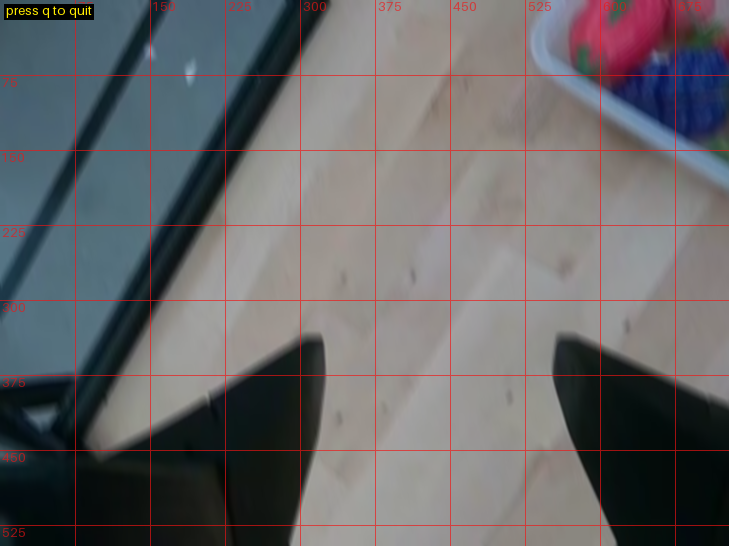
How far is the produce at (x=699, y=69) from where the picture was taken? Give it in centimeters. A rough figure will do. Roughly 25 cm.
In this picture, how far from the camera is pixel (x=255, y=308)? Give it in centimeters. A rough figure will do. Roughly 37 cm.
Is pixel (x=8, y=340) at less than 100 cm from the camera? No.
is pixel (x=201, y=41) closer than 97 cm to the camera No.
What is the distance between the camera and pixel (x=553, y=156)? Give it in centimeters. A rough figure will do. Roughly 31 cm.
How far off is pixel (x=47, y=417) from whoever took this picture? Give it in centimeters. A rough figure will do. Roughly 41 cm.
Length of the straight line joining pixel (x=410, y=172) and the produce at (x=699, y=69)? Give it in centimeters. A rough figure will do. Roughly 18 cm.
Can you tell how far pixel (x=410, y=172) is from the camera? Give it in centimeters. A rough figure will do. Roughly 35 cm.
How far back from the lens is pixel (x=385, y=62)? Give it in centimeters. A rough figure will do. Roughly 36 cm.
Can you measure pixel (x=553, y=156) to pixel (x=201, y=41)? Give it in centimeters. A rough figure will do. Roughly 145 cm.
